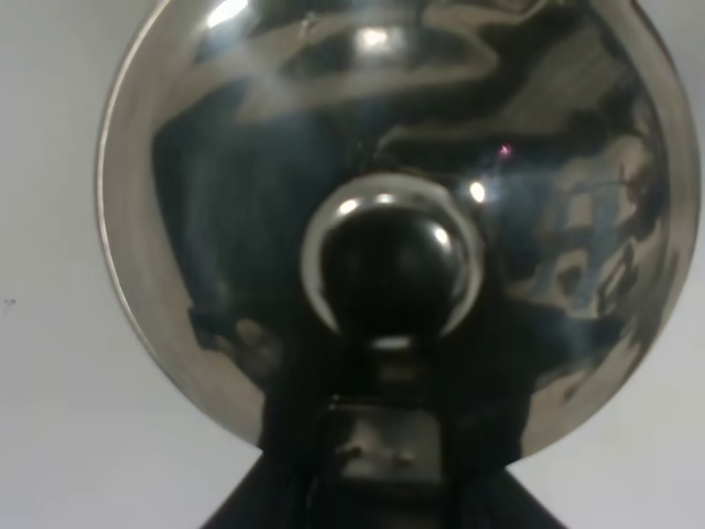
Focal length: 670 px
the spot at pixel [77, 417] depth estimate	28.1 cm
the spot at pixel [2, 381] to the spot at pixel [139, 503] dist	7.6 cm
the spot at pixel [139, 503] range from camera	28.9 cm
the spot at pixel [2, 381] camera range	27.6 cm
the spot at pixel [7, 369] depth (from camera)	27.5 cm
range to the spot at pixel [0, 241]	26.5 cm
